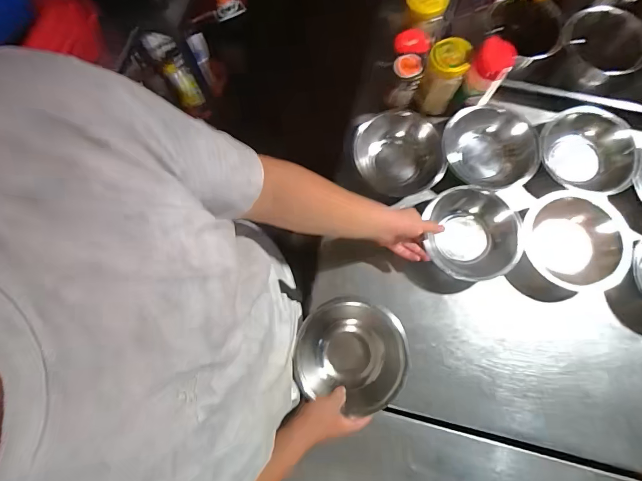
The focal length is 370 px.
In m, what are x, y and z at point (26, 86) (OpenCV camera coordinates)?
(-0.172, -0.090, 0.215)

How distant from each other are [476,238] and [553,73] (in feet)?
1.289

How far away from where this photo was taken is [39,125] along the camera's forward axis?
209 millimetres

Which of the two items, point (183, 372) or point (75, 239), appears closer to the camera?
point (75, 239)

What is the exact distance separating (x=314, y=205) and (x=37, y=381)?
409 millimetres

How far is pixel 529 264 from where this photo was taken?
28.75 inches

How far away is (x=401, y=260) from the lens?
759 mm

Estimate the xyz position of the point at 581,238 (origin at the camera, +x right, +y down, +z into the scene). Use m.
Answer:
(0.546, -0.005, 0.773)

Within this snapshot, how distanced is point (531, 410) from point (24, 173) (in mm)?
820

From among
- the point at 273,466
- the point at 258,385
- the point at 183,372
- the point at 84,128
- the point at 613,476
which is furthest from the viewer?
the point at 613,476

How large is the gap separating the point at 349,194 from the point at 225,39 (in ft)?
3.932

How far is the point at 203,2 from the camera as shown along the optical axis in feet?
4.663

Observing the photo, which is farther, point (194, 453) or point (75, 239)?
point (194, 453)

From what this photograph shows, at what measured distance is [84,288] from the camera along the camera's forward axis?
207 mm

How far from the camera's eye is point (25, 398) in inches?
7.01

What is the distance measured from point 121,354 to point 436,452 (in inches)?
25.59

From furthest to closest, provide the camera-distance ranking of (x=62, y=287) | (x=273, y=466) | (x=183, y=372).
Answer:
(x=273, y=466) > (x=183, y=372) > (x=62, y=287)

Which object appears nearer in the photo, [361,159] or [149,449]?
[149,449]

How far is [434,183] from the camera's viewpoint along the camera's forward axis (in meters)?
0.755

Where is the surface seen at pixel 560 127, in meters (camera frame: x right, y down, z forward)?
(0.510, -0.242, 0.784)

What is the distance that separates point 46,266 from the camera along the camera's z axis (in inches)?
7.68

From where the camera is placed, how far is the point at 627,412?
2.229 feet

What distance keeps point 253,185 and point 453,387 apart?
550 millimetres
